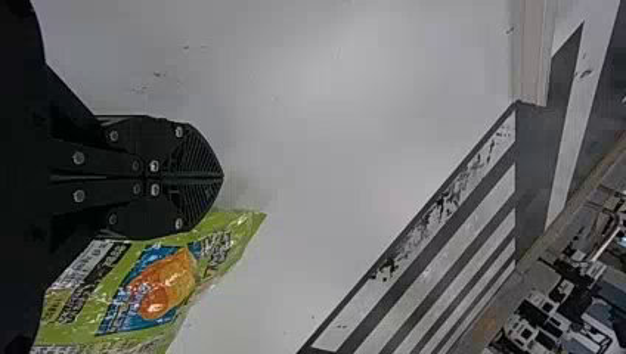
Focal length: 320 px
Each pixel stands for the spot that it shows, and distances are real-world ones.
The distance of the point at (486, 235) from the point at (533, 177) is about 84 cm.
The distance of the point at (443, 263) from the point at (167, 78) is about 323 cm.
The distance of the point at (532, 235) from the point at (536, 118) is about 300 cm.
